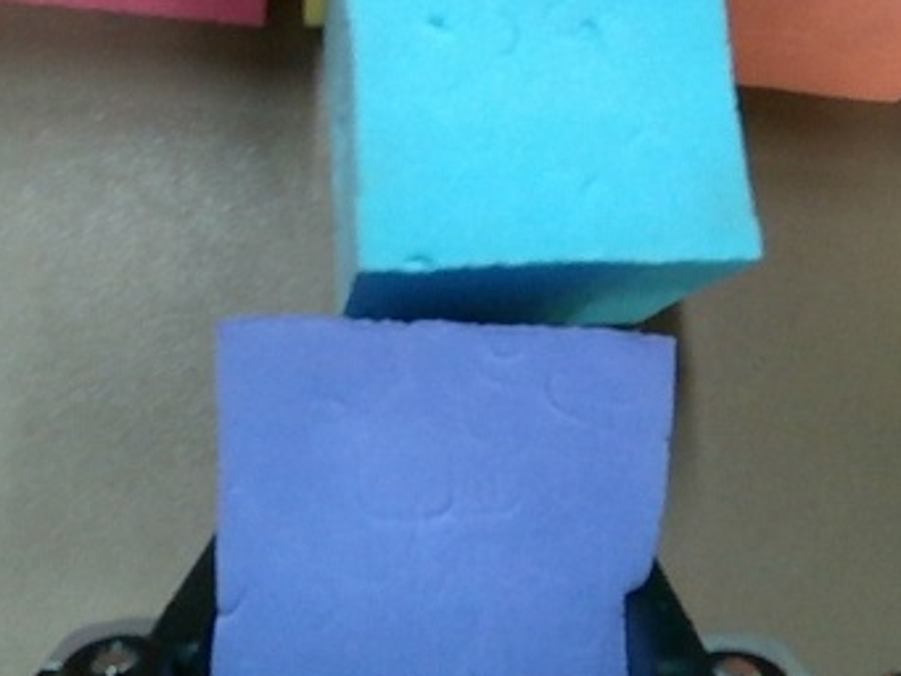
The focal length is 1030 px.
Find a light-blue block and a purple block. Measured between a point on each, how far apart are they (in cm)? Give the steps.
Light-blue block: pixel (535, 101), depth ≈ 14.4 cm
Purple block: pixel (442, 487), depth ≈ 12.8 cm
Offset across the image ≈ 5.1 cm
Depth offset = 14.4 − 12.8 = 1.6 cm
Distance = √(offset across the image² + depth offset²) = √(5.1² + 1.6²) = 5.3 cm
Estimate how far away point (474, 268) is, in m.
0.14
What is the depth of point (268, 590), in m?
0.12
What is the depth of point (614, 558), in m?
0.13
